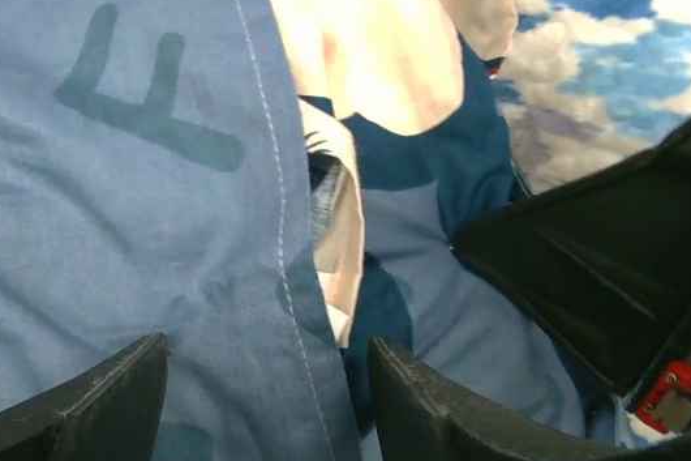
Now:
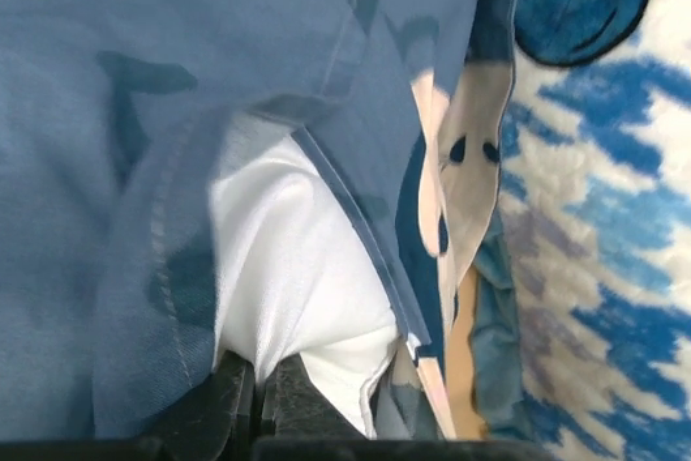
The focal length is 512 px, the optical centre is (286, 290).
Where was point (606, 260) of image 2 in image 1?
[624, 127]
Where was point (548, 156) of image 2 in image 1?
[527, 42]
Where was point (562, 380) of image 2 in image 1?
hidden
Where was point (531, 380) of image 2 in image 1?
hidden
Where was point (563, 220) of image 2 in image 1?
[563, 103]
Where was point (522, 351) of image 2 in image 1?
hidden
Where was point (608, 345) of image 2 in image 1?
hidden
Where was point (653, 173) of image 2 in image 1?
[646, 11]
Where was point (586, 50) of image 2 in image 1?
out of view
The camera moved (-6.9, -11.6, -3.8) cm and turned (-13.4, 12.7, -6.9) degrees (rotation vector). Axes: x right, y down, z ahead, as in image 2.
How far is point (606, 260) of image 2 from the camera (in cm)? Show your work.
Same point in image 1: (624, 127)
Lens distortion: small
Corrected for the turn = (624, 127) rotated by (13.4, -12.7, 6.9) degrees = (525, 48)
Disparity in y = 48 − 260 = -212 px
Pixels from centre = 48 − 290 = -242 px
Depth = (focal length × move down − pixels from centre × move ahead) ÷ disparity = (512 × (-11.6) − (-242) × (-3.8)) ÷ (-212) = (-5939.2 − 919.6) ÷ (-212) = -6858.8 ÷ (-212) = 32.4 cm
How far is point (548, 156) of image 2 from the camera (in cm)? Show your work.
Same point in image 1: (527, 42)
Lens distortion: small
Corrected for the turn = (527, 42) rotated by (13.4, -12.7, 6.9) degrees = (459, -68)
Disparity in y = -68 − 156 = -224 px
Pixels from centre = -68 − 290 = -358 px
Depth = (focal length × move down − pixels from centre × move ahead) ÷ disparity = (512 × (-11.6) − (-358) × (-3.8)) ÷ (-224) = (-5939.2 − 1360.4) ÷ (-224) = -7299.6 ÷ (-224) = 32.6 cm
